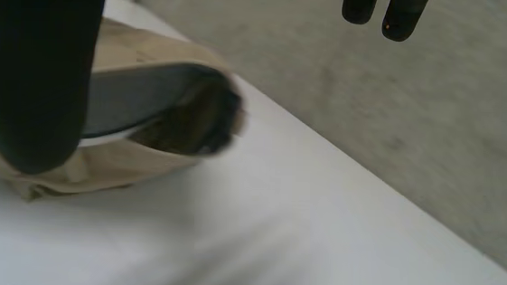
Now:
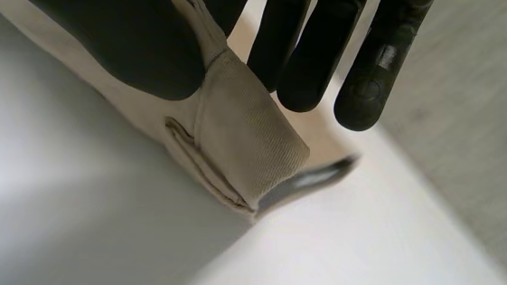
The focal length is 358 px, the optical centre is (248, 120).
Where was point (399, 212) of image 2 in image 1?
[404, 241]
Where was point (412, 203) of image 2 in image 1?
[416, 230]
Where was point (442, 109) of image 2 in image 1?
[417, 132]
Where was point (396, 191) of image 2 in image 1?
[396, 221]
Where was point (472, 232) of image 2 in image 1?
[485, 248]
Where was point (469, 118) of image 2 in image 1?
[444, 134]
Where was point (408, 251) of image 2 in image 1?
[423, 279]
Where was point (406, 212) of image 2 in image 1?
[411, 240]
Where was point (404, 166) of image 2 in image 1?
[399, 196]
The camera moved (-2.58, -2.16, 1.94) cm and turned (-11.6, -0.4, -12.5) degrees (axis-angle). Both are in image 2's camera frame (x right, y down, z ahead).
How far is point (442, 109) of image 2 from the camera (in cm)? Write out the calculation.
Match in image 1: (417, 132)
Lens distortion: small
Without the rotation = (417, 132) rotated by (11.6, 0.4, 12.5) degrees = (422, 97)
Disparity in x = 422 - 442 = -20 px
Pixels from centre = 422 - 248 = 174 px
Depth = (focal length * move right - pixels from centre * move ahead) / disparity = (358 * (-2.58) - 174 * 1.94) / (-20) = (-923.64 - 337.56) / (-20) = -1261.2 / (-20) = 63.1 cm
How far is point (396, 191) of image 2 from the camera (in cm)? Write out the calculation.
Match in image 1: (396, 221)
Lens distortion: small
Without the rotation = (396, 221) rotated by (11.6, 0.4, 12.5) degrees = (376, 175)
Disparity in x = 376 - 396 = -20 px
Pixels from centre = 376 - 248 = 128 px
Depth = (focal length * move right - pixels from centre * move ahead) / disparity = (358 * (-2.58) - 128 * 1.94) / (-20) = (-923.64 - 248.32) / (-20) = -1171.96 / (-20) = 58.6 cm
